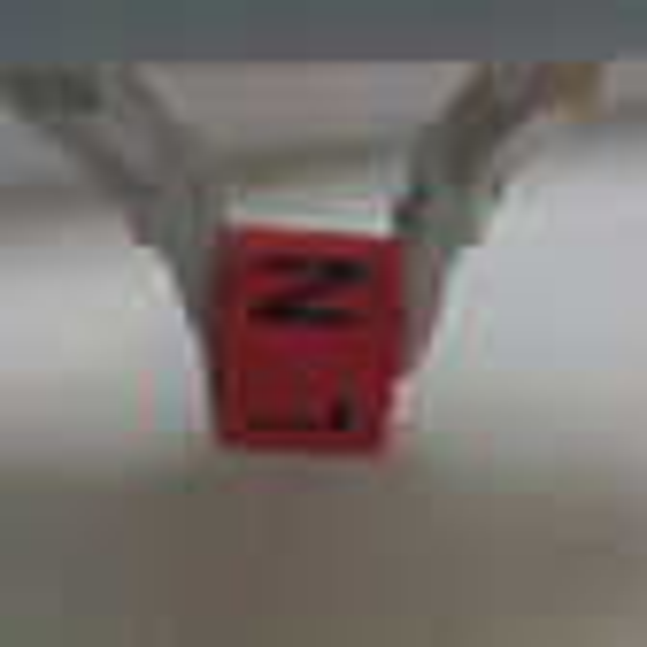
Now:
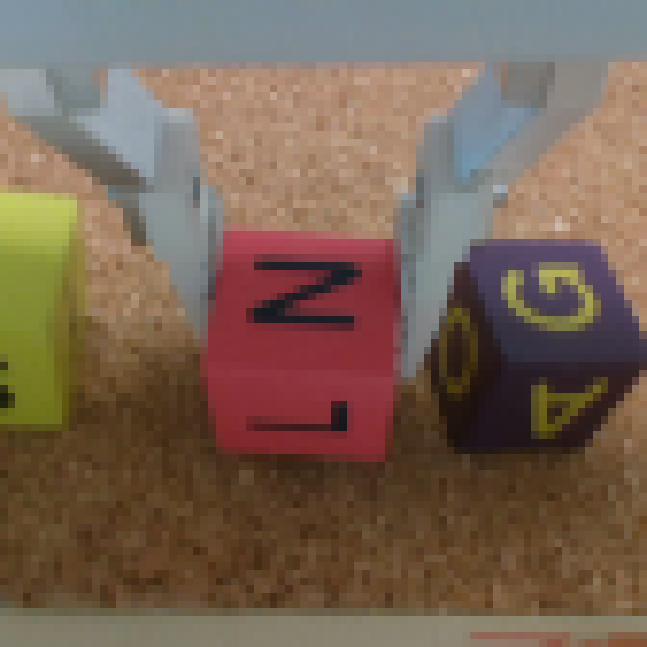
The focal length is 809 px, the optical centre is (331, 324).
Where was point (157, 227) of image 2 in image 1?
moved
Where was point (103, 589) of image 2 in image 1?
out of view
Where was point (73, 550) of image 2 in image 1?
out of view
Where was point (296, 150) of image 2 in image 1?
out of view
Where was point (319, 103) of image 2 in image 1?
out of view
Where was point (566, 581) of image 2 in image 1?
out of view
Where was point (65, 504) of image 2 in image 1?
out of view
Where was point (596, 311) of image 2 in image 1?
out of view
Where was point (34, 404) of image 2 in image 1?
out of view
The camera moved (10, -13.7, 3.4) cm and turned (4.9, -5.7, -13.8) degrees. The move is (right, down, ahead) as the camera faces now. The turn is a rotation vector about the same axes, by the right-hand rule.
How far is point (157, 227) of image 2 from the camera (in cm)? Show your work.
Match in image 1: it moved, so can't triangulate
Estimated depth ≈ 14.7 cm
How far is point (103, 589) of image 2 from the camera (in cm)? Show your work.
Match in image 1: out of view, so can't triangulate
Estimated depth ≈ 15.4 cm
